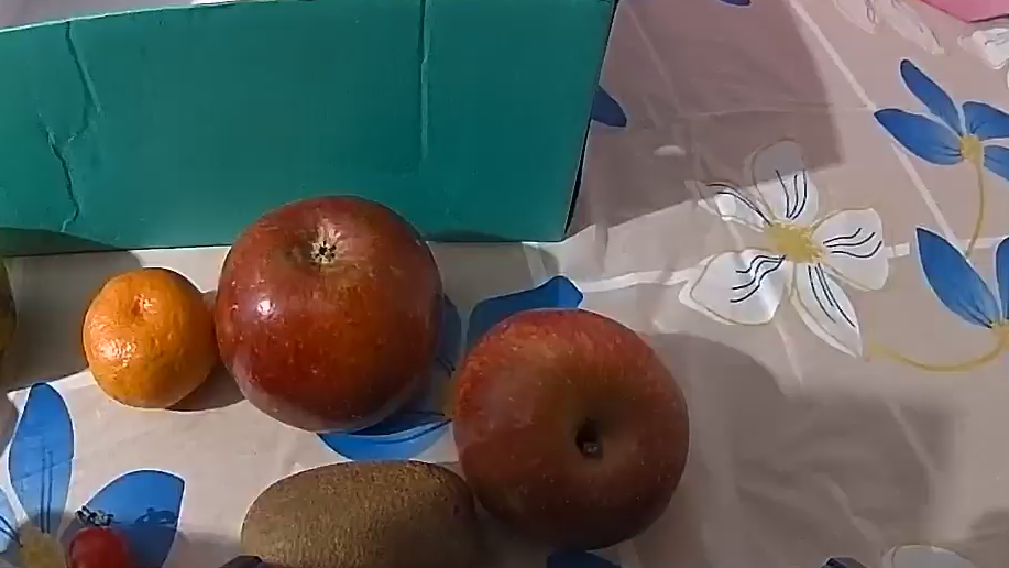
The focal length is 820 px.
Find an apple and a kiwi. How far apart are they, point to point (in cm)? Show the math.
Apple: at (570, 429), depth ≈ 21.0 cm
Kiwi: at (361, 539), depth ≈ 20.4 cm
Offset in the image plane ≈ 6.0 cm
Depth offset = 21.0 - 20.4 = 0.6 cm
Total distance = √(offset in the image plane² + depth offset²) = √(6.0² + 0.6²) = 6.0 cm
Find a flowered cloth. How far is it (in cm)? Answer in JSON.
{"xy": [862, 308], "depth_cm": 30.3}
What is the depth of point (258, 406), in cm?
23.6
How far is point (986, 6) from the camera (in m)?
0.415
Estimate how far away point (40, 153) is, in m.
0.220
